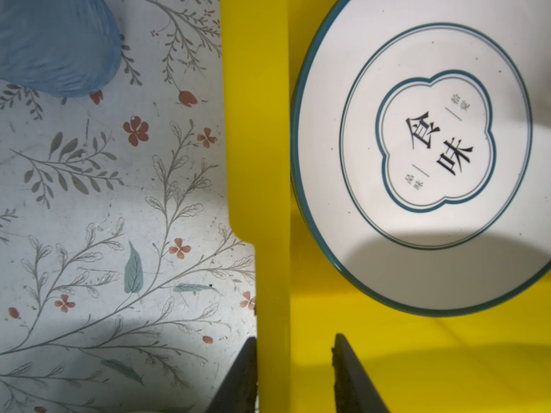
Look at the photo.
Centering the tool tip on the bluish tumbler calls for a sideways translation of 11.1 centimeters to the left.
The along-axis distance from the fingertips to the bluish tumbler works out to 6.8 centimeters.
